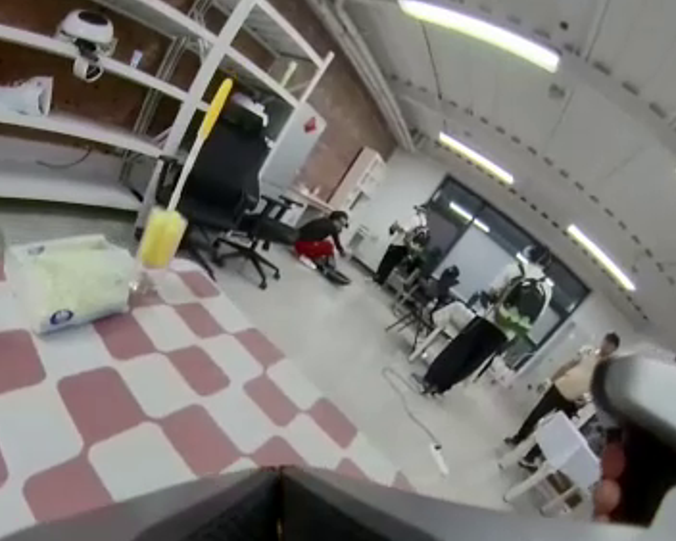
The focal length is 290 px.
Behind the surface at 106,430, at a greater camera distance, sits the surface at 294,173, by 2.9 m.
The image puts the surface at 471,363 at a depth of 2.6 m.
Between the surface at 27,263 and the surface at 148,421, the distance is 0.2 m.
Looking through the camera, the surface at 110,127 is about 1.6 m away.
